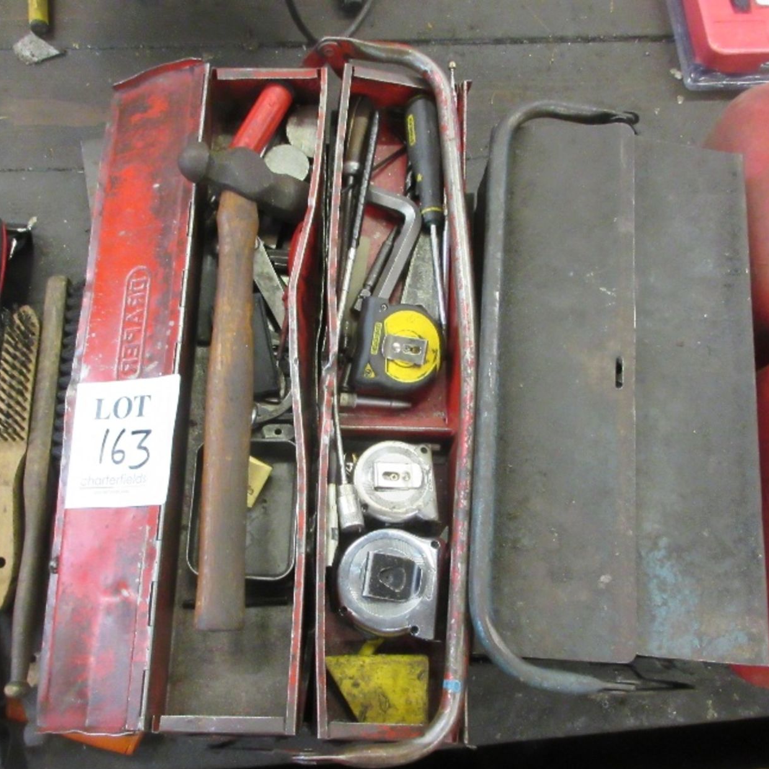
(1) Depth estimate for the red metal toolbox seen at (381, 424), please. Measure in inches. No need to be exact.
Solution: It's roughly 24 inches from the lens.
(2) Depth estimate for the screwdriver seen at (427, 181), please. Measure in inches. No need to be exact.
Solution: It's roughly 25 inches from the lens.
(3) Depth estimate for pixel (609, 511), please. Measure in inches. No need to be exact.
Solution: It's roughly 21 inches from the lens.
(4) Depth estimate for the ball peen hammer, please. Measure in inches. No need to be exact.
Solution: It's roughly 22 inches from the lens.
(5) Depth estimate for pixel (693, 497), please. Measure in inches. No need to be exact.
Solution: It's roughly 22 inches from the lens.
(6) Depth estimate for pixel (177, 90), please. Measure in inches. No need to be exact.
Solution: It's roughly 25 inches from the lens.
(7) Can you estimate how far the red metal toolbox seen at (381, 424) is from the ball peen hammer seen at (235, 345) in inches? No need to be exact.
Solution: Roughly 4 inches in a straight line.
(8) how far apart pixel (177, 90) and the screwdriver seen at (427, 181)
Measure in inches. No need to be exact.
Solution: Looks like 7 inches.
